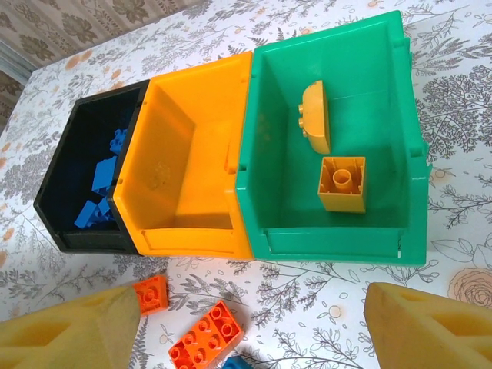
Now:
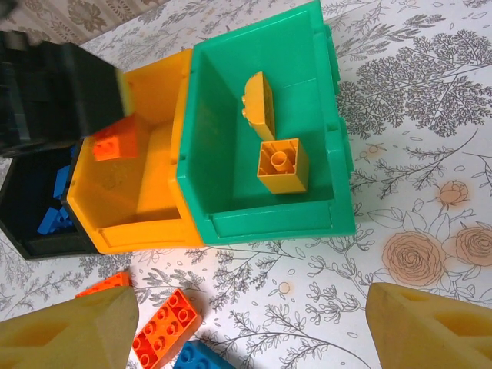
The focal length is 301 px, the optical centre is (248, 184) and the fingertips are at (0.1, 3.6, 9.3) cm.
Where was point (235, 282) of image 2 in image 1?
[281, 299]
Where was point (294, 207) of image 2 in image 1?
[358, 231]
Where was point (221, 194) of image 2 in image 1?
[272, 207]
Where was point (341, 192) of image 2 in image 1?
[418, 222]
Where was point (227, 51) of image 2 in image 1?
[289, 57]
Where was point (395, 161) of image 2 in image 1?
[465, 189]
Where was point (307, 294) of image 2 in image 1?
[361, 322]
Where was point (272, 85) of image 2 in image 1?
[328, 95]
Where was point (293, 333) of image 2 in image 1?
[344, 361]
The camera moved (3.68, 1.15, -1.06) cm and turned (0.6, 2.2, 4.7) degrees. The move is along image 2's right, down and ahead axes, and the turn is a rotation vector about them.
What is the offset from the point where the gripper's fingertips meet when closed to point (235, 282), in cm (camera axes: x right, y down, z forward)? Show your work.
In image 1: (281, 299)
Lens distortion: small
Corrected for the turn = (281, 299) rotated by (-0.6, -2.2, -4.7) degrees = (279, 300)
Disparity in x = 279 − 235 = 44 px
Pixels from centre = 279 − 248 = 31 px
Depth = (focal length × move right − pixels from centre × move ahead) / disparity = (301 × 3.68 − 31 × (-1.06)) / 44 = (1107.68 − (-32.86)) / 44 = 1140.54 / 44 = 25.9 cm
Right of the camera = (x − centre x) × depth / focal length = (235 − 248) × 25.9 / 301 = -1.1 cm
Down from the camera = (y − centre y) × depth / focal length = (282 − 184) × 25.9 / 301 = 8.4 cm
From the fingertips = (right, down, depth) − fingertips = (-1.1, 8.4, 25.9) − (0.1, 3.6, 9.3) = (-1.2, 4.8, 16.6) cm
Between the fingers? no
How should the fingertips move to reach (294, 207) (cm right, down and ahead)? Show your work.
In image 1: (358, 231)
Lens distortion: small
Corrected for the turn = (358, 231) rotated by (-0.6, -2.2, -4.7) degrees = (349, 225)
Disparity in x = 349 − 294 = 55 px
Pixels from centre = 349 − 248 = 101 px
Depth = (focal length × move right − pixels from centre × move ahead) / disparity = (301 × 3.68 − 101 × (-1.06)) / 55 = (1107.68 − (-107.06)) / 55 = 1214.74 / 55 = 22.1 cm
Right of the camera = (x − centre x) × depth / focal length = (294 − 248) × 22.1 / 301 = 3.4 cm
Down from the camera = (y − centre y) × depth / focal length = (207 − 184) × 22.1 / 301 = 1.7 cm
From the fingertips = (right, down, depth) − fingertips = (3.4, 1.7, 22.1) − (0.1, 3.6, 9.3) = (3.3, -1.9, 12.8) cm
Between the fingers? no
